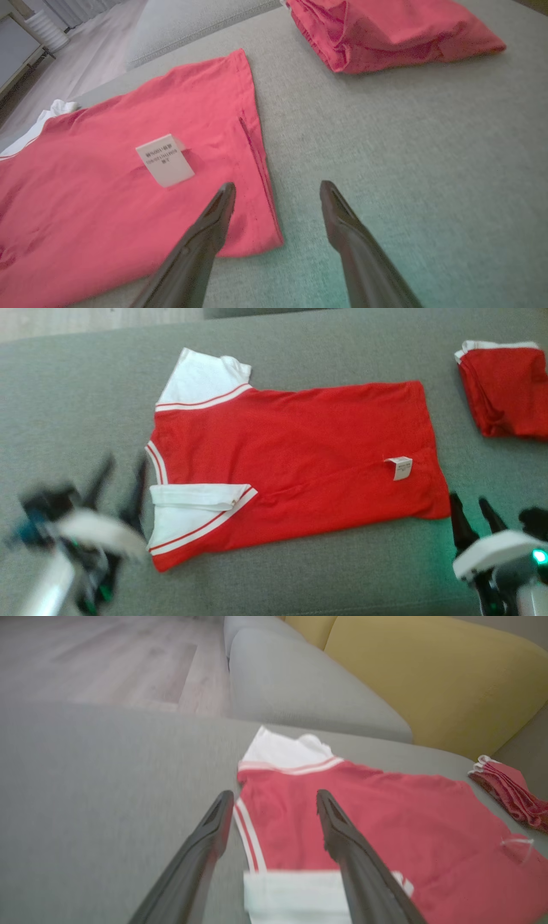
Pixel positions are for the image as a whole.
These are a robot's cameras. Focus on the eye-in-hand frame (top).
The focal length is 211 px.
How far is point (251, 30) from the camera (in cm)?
28.6
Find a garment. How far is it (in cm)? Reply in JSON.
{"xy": [106, 170], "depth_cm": 19.3}
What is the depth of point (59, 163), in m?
0.216
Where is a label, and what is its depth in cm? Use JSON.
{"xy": [164, 160], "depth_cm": 14.8}
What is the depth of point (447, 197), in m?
0.122
